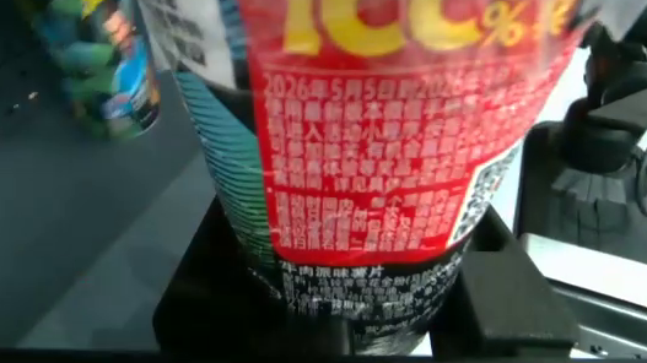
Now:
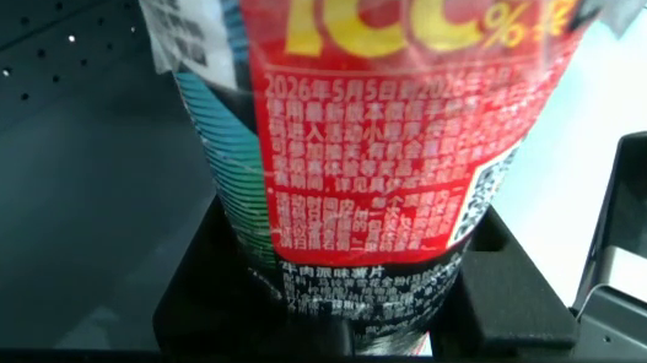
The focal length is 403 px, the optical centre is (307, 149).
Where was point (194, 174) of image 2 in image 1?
[117, 208]
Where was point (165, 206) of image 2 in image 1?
[88, 241]
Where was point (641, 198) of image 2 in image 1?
[547, 182]
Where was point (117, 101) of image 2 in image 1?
[41, 149]
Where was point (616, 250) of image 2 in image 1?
[528, 233]
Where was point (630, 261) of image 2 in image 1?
[539, 241]
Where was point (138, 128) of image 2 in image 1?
[62, 172]
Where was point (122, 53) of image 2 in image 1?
[45, 104]
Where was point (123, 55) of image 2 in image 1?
[46, 106]
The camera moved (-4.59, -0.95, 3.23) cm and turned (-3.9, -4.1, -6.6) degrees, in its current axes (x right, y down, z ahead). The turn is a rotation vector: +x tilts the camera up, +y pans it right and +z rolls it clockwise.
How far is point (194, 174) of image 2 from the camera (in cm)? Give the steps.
Same point in image 1: (117, 208)
Lens distortion: small
Without the rotation = (117, 208) rotated by (3.9, 4.1, 6.6) degrees = (148, 159)
Disparity in x = 148 - 194 = -46 px
Pixels from centre = 148 - 307 = -159 px
Depth = (focal length · move right - pixels from centre · move ahead) / disparity = (403 · (-4.59) - (-159) · 3.23) / (-46) = (-1849.77 - (-513.57)) / (-46) = -1336.2 / (-46) = 29.0 cm
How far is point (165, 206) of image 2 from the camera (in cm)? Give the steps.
Same point in image 1: (88, 241)
Lens distortion: small
Without the rotation = (88, 241) rotated by (3.9, 4.1, 6.6) degrees = (119, 187)
Disparity in x = 119 - 165 = -46 px
Pixels from centre = 119 - 307 = -188 px
Depth = (focal length · move right - pixels from centre · move ahead) / disparity = (403 · (-4.59) - (-188) · 3.23) / (-46) = (-1849.77 - (-607.24)) / (-46) = -1242.53 / (-46) = 27.0 cm
